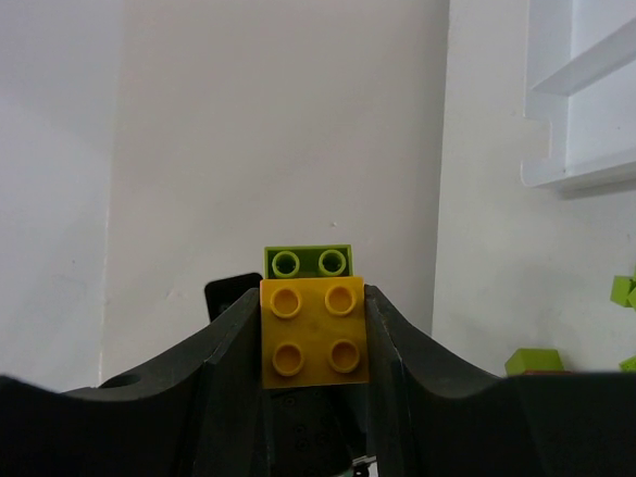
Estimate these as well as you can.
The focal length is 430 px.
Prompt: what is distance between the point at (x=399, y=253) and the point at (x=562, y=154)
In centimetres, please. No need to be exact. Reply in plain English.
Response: About 43 centimetres, straight-line.

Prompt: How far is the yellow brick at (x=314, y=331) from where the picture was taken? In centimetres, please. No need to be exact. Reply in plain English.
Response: It's roughly 13 centimetres from the lens.

